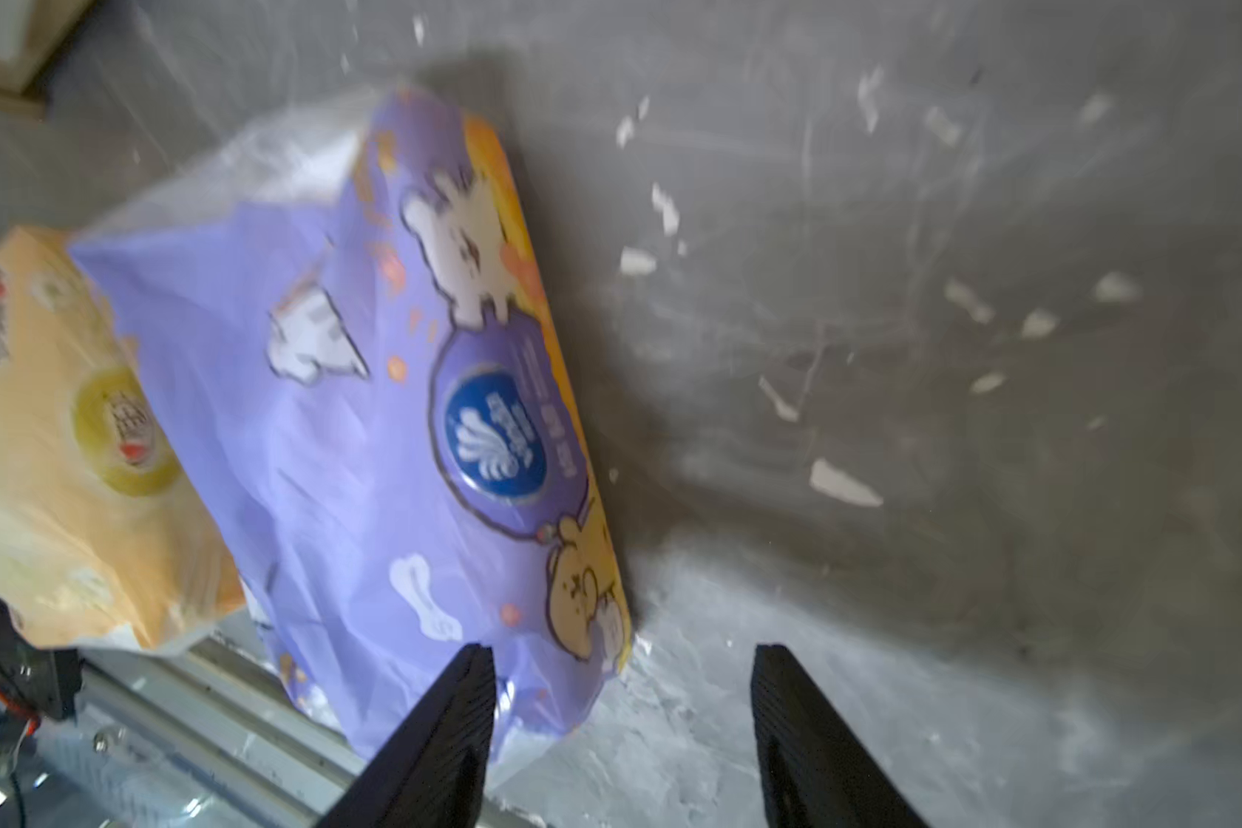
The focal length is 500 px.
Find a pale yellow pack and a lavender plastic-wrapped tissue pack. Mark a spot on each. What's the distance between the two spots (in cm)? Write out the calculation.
Pale yellow pack: pixel (75, 524), depth: about 14.8 cm
Lavender plastic-wrapped tissue pack: pixel (341, 342), depth: about 10.7 cm
Gap in the image plane: about 11.2 cm
Depth gap = 14.8 - 10.7 = 4.1 cm
Total distance = sqrt(gap in the image plane^2 + depth gap^2) = sqrt(11.2^2 + 4.1^2) = 11.9 cm
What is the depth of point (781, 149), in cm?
11.1
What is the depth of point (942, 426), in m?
0.11
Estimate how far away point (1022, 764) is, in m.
0.11
